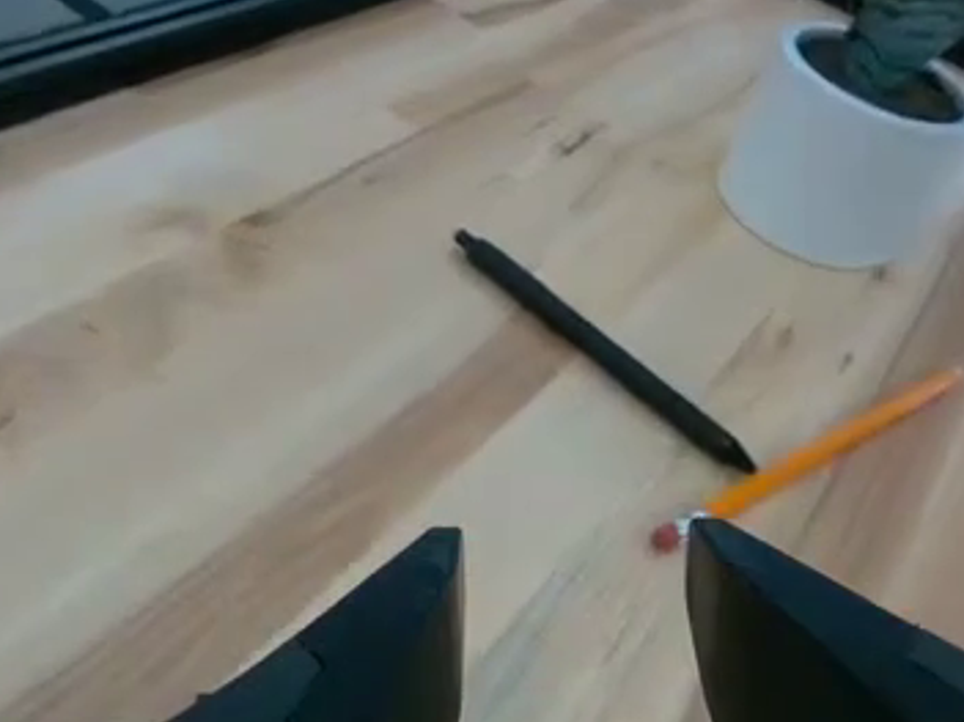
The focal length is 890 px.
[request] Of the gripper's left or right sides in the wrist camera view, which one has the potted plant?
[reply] right
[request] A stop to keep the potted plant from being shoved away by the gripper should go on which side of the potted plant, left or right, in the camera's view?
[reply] right
